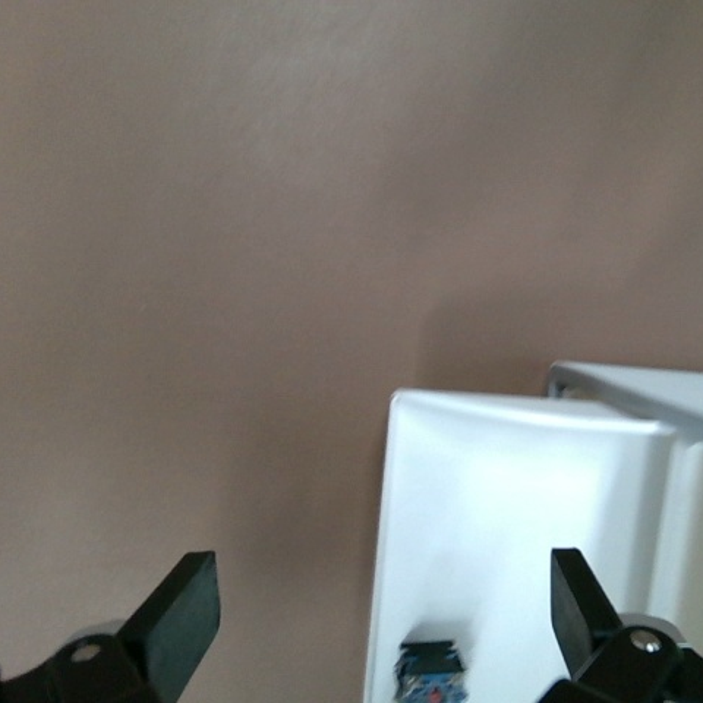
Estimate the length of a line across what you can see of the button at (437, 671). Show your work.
True size ≈ 3.9 cm
Endpoints: (394, 671), (465, 671)
Apparent size = 465 - 394 = 71 px
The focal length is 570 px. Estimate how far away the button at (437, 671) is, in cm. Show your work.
Distance = focal length * true size / apparent size = 570 * 3.9 / 71 = 31.3 cm
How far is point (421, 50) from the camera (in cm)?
35.7
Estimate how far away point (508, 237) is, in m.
0.384
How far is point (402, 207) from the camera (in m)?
0.369
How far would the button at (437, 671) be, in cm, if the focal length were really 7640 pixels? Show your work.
Distance = focal length * true size / apparent size = 7640 * 3.9 / 71 = 419.7 cm
